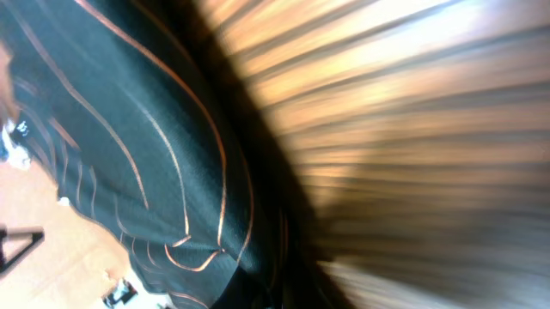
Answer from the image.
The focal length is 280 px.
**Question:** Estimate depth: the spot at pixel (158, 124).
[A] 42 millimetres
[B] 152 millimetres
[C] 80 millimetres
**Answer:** [C]

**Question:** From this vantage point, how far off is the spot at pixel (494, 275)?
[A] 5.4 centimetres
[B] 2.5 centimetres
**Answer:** [A]

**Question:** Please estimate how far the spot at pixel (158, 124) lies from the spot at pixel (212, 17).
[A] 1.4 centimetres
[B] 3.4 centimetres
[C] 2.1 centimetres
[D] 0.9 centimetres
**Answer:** [B]

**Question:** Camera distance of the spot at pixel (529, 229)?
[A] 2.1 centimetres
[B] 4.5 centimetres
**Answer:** [B]

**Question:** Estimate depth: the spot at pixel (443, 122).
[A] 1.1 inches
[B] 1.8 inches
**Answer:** [B]

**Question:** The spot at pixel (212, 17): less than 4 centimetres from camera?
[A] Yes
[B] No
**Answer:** [B]

